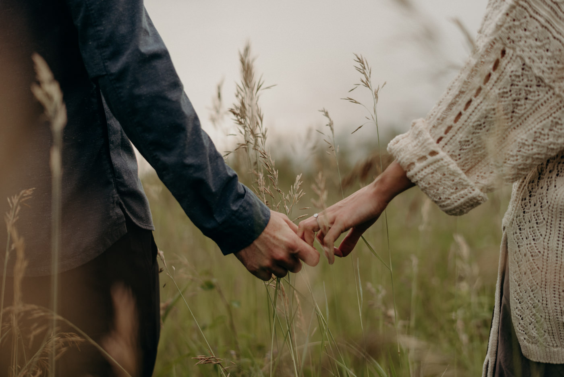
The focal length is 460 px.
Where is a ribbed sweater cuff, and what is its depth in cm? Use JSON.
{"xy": [435, 171], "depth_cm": 75.6}
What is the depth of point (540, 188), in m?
0.72
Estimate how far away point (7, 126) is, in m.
0.82
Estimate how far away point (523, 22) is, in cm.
67.9
